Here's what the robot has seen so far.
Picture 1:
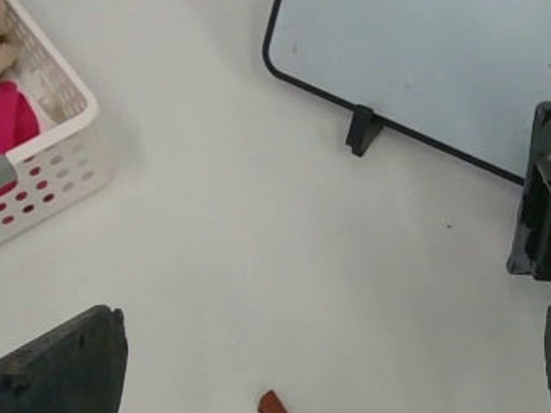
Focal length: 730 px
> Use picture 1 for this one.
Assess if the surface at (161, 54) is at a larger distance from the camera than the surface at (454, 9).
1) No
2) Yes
2
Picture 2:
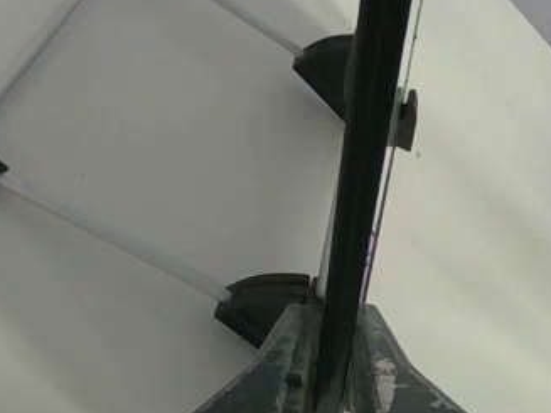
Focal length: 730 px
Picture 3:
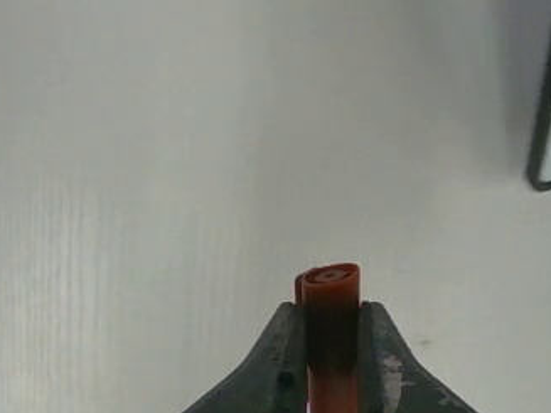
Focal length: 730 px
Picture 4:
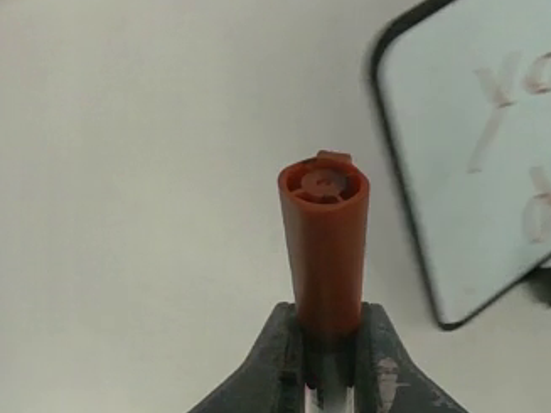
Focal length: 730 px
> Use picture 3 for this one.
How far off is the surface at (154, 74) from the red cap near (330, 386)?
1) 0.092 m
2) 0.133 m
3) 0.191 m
3
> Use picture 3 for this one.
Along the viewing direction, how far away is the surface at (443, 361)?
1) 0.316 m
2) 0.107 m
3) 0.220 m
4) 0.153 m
1
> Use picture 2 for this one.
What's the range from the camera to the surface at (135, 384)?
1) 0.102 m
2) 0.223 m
2
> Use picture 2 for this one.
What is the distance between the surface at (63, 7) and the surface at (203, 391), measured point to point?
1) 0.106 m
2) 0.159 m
2
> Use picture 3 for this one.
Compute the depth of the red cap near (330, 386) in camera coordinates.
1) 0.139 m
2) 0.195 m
1
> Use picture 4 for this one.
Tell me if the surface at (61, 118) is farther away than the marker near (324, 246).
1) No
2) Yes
2
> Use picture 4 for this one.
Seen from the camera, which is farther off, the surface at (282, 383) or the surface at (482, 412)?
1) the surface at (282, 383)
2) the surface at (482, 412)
2
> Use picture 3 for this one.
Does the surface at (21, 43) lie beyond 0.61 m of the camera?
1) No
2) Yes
1
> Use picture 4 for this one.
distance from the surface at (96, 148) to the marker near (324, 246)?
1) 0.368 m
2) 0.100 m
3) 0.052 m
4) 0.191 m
1
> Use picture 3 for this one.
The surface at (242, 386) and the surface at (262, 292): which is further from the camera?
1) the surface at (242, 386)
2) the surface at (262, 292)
2
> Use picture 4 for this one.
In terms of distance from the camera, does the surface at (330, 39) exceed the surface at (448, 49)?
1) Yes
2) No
1
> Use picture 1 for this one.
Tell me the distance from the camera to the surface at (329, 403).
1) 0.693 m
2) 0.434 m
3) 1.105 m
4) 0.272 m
2
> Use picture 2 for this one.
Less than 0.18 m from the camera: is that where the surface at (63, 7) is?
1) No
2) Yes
1
